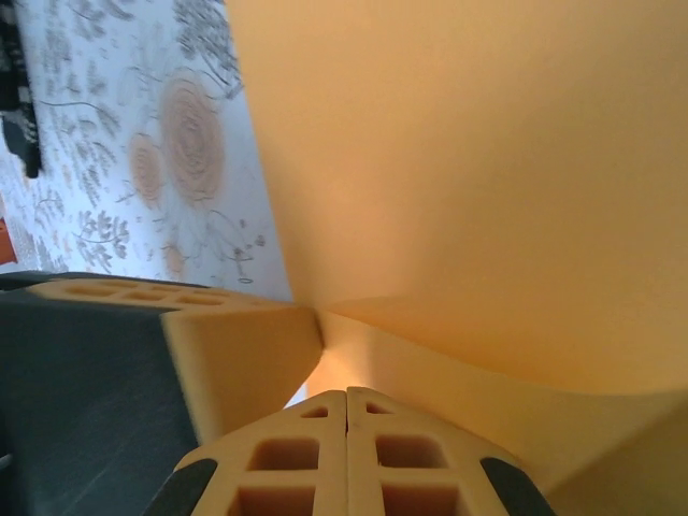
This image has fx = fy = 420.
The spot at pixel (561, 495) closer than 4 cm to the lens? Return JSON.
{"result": false}
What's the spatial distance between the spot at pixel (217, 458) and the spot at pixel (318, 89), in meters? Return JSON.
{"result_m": 0.07}
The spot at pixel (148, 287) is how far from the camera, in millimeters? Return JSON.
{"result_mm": 110}
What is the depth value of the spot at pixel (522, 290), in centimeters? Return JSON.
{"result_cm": 7}
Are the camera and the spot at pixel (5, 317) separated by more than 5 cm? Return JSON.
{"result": true}
